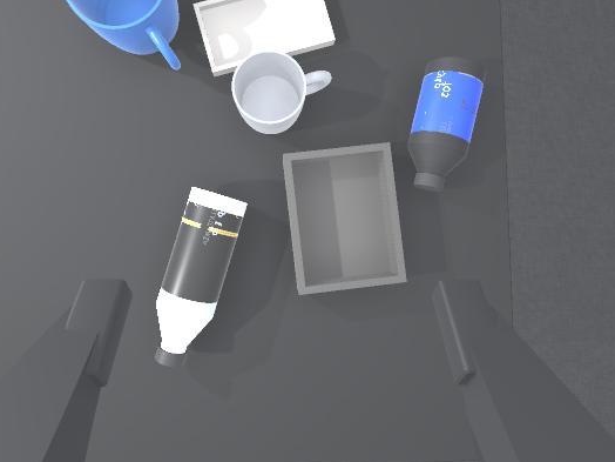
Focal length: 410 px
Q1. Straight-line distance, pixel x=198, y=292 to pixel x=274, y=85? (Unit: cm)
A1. 24.0

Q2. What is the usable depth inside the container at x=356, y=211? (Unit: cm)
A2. 3.2

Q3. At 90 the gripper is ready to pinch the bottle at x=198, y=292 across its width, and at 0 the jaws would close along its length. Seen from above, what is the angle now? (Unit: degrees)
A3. 74

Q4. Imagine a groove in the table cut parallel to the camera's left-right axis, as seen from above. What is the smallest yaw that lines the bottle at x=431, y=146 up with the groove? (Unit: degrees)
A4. 76

